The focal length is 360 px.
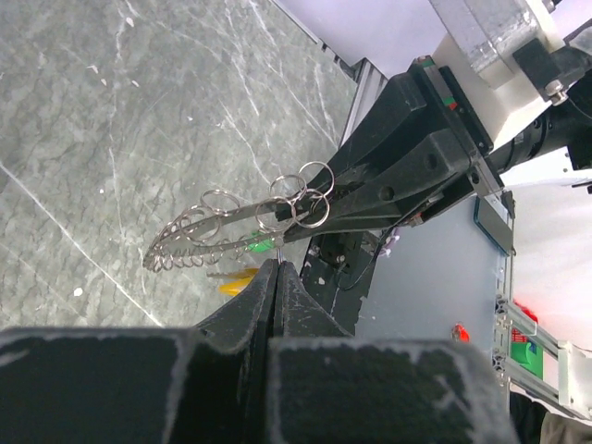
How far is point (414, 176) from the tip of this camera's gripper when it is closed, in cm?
8.1

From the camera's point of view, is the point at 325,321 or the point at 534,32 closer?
the point at 325,321

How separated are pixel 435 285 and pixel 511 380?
1.025ft

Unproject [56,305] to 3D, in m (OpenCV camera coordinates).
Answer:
(-0.209, 0.071, 0.314)

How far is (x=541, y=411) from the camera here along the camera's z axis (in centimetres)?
90.1

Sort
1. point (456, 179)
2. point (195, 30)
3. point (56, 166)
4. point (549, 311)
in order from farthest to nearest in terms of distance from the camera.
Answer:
1. point (549, 311)
2. point (195, 30)
3. point (56, 166)
4. point (456, 179)

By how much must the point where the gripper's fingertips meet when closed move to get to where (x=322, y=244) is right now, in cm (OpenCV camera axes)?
(3.6, 0.9, 35.0)

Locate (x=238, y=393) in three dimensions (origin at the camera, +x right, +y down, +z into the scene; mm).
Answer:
(-9, 25, 54)

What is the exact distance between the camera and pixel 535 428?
0.878 metres

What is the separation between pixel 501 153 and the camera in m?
0.205

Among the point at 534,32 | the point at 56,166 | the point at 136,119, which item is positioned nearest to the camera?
the point at 534,32

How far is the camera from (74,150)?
13.62 inches

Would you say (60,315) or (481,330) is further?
(481,330)

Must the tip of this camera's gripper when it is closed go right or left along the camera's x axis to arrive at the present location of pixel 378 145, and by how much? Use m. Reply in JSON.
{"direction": "right", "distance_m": 0.045}

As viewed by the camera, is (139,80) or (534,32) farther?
(139,80)

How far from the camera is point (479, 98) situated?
0.167 metres

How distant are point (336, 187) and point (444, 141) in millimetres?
74

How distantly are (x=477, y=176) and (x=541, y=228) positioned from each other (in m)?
1.409

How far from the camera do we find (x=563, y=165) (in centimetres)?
41.4

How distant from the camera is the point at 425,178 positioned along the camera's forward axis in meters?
0.179

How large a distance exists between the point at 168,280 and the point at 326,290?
0.704ft

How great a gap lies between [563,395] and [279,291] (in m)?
1.005

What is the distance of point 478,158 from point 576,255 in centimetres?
162.0

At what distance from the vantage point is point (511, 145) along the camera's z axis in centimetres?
20.6

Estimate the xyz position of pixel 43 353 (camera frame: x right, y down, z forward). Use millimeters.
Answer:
(-23, 12, 33)

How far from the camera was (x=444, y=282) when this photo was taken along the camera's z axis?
67.2cm

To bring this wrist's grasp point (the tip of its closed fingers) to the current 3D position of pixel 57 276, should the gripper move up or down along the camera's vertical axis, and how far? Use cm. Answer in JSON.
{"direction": "down", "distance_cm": 2.7}
